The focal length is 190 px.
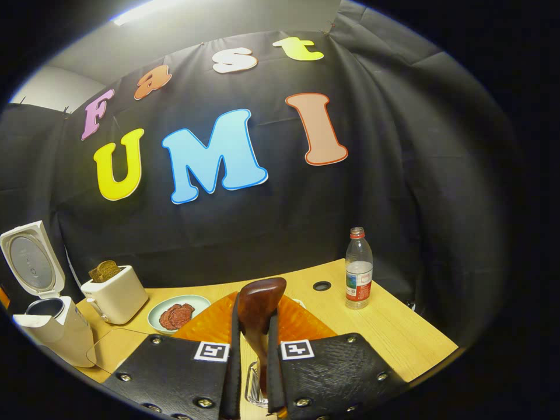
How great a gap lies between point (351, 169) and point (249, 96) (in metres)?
0.451

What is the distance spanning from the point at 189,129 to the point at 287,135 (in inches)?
13.38

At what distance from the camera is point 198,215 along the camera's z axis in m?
0.573

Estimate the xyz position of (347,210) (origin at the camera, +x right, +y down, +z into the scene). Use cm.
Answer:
(23.6, 0.0, 61.9)

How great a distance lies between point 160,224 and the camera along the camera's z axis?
0.567 metres

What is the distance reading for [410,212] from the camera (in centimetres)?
53.3

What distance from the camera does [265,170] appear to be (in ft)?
1.843

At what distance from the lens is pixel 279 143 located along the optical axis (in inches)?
21.82

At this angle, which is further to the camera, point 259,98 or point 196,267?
point 196,267

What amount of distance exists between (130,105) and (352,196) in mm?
1036

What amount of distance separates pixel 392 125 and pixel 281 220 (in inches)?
21.82

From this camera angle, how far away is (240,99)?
53.8 cm

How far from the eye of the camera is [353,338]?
0.218 ft

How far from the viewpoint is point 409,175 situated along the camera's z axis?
0.507 m

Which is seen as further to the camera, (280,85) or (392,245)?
(392,245)

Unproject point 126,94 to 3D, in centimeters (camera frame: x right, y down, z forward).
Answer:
(-71.2, -67.3, 50.6)

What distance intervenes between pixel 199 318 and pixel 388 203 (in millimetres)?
678

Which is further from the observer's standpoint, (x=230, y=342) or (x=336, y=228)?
(x=336, y=228)

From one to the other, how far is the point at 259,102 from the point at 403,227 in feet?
2.291

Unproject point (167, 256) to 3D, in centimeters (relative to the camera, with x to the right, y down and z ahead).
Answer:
(-41.2, 19.9, 58.1)

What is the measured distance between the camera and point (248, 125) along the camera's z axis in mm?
544
